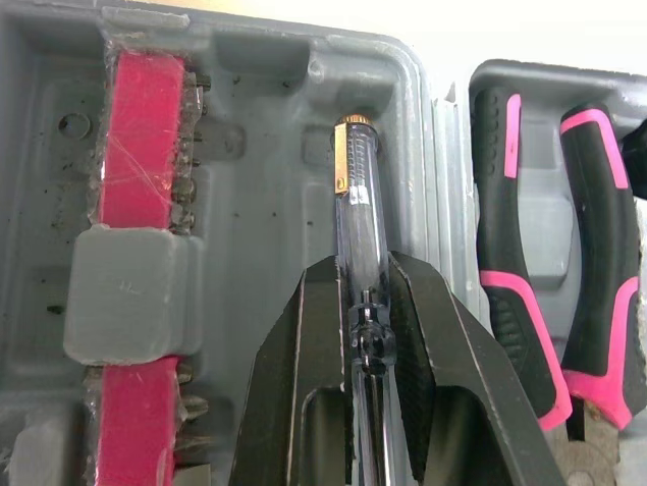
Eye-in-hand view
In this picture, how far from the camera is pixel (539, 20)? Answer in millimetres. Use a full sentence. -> The camera is separated from pixel (539, 20) by 138 mm.
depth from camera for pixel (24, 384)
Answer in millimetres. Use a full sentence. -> The z-distance from the camera to pixel (24, 384) is 94 mm.
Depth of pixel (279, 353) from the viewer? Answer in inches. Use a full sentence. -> Pixel (279, 353) lies at roughly 2.6 in from the camera.
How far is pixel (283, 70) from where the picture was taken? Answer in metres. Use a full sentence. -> Relative to the camera, pixel (283, 70) sits at a depth of 0.115 m.
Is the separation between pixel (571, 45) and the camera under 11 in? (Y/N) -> Y
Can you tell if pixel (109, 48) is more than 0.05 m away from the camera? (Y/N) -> Y
